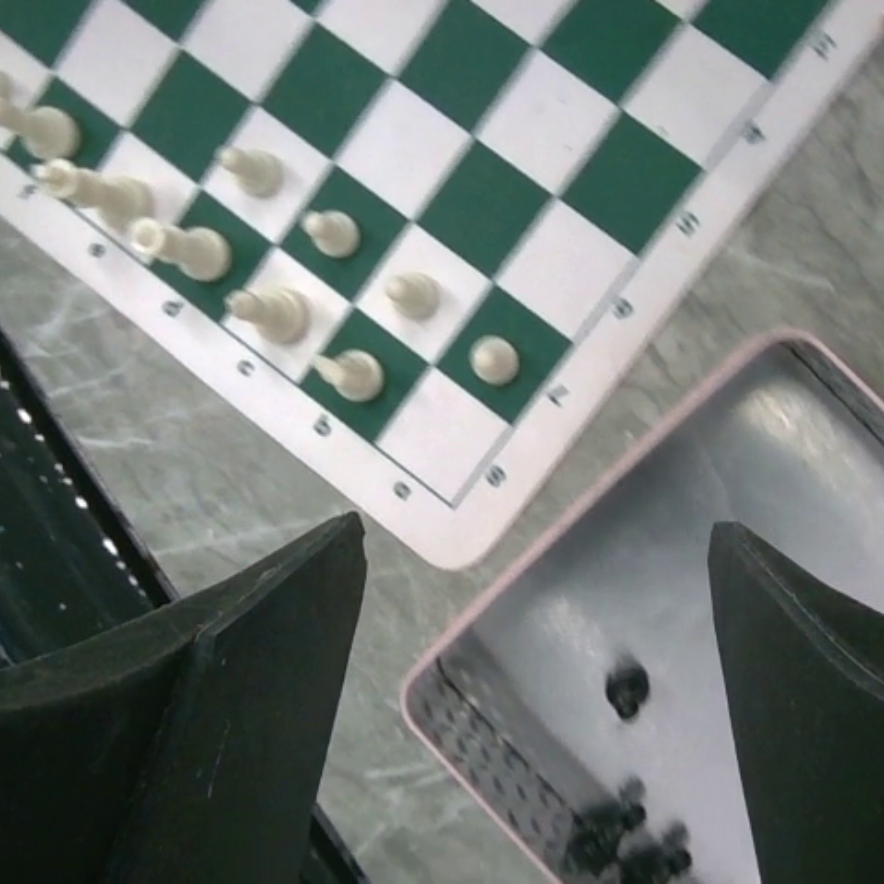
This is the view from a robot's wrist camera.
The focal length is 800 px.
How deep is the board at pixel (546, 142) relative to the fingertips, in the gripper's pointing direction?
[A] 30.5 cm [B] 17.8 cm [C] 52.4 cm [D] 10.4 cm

B

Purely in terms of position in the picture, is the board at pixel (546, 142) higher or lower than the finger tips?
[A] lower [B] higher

B

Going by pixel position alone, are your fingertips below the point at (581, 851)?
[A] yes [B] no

B

